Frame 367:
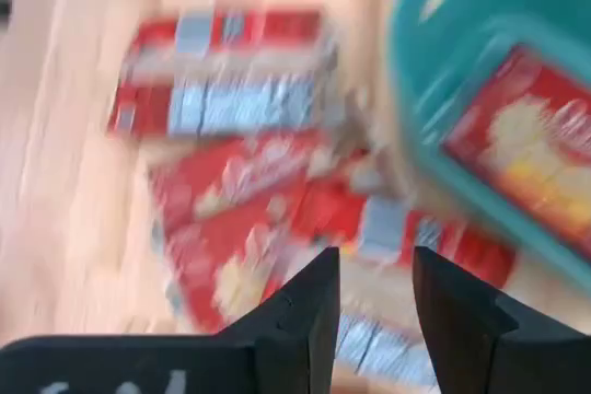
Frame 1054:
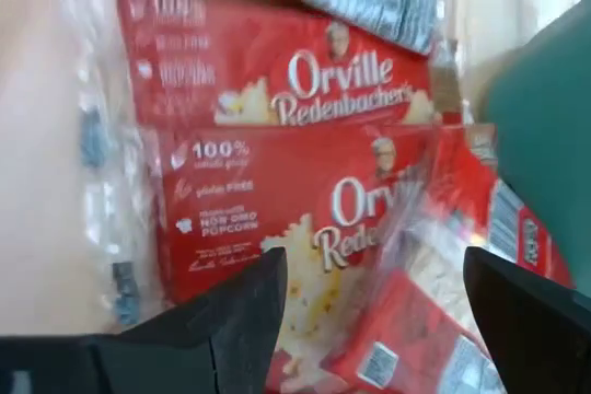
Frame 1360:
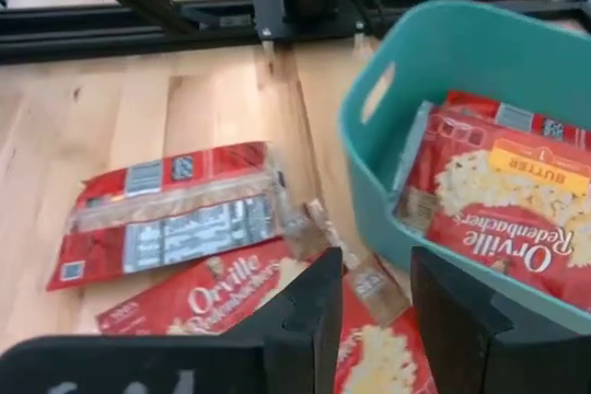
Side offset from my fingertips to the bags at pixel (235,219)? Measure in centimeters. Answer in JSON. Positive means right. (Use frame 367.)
{"right_cm": -8.7}
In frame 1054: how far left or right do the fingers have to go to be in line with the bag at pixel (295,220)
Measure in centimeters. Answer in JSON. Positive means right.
{"right_cm": -2.8}
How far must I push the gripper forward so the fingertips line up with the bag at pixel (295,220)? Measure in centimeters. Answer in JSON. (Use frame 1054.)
{"value_cm": 1.1}
